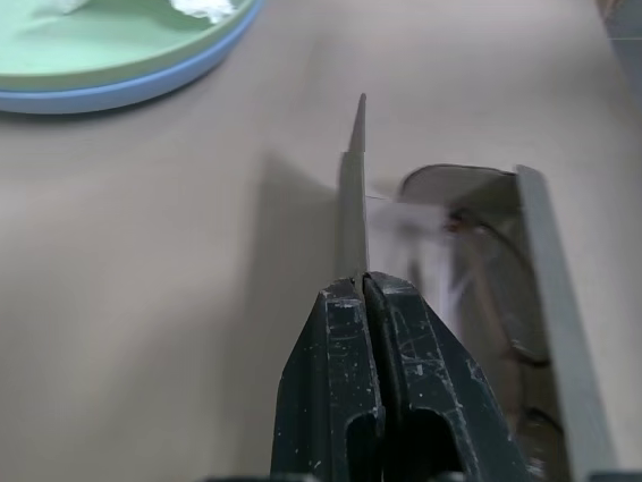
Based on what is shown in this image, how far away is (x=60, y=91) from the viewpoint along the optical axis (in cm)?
17.1

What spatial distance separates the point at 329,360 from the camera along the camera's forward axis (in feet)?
0.22

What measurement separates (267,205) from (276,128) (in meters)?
0.04

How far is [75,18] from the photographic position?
21.2cm

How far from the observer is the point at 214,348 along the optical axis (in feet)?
0.48

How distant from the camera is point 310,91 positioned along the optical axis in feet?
0.71

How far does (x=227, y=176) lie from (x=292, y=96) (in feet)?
0.18

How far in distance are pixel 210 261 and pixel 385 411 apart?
0.11 meters

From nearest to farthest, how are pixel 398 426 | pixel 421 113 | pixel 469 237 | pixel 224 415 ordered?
pixel 398 426
pixel 224 415
pixel 469 237
pixel 421 113

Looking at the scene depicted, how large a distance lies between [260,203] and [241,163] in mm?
21

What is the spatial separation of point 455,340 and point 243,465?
91 mm

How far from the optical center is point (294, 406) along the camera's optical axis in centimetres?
6.4

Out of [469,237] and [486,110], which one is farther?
[486,110]

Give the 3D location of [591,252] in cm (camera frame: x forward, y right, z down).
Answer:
(18.6, 11.3, 0.5)

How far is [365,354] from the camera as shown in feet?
0.23

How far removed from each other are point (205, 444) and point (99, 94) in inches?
5.45

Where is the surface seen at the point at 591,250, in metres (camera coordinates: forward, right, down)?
(0.187, 0.113, 0.004)

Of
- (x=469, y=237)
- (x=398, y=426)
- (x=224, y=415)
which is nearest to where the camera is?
(x=398, y=426)

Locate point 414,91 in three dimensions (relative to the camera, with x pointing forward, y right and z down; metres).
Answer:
(0.227, 0.047, -0.076)

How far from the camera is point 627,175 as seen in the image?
21.4cm

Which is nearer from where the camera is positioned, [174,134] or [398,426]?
[398,426]

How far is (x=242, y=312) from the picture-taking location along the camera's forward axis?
0.509 feet
